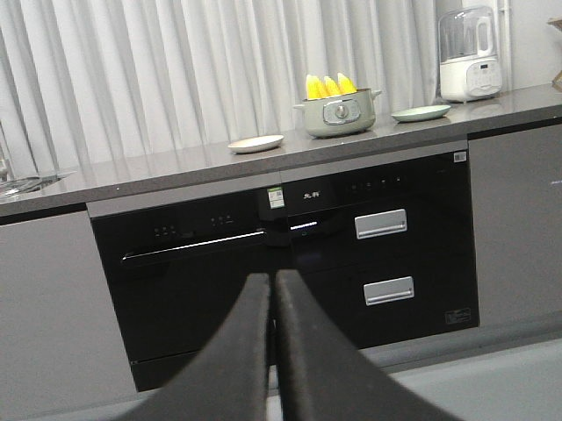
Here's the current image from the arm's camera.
### From the camera, how far is the point at column 284, row 244 (meters)?
1.39

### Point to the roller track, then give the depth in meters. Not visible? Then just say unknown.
unknown

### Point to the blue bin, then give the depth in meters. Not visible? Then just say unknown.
unknown

### Find a white blender and give the pixel. Not visible? Then just say unknown.
column 471, row 54

### please estimate depth for the point at column 443, row 253
Report lengths in meters.
1.44

### Find a green plate and give the pixel. Not visible? Then just say unknown.
column 421, row 113

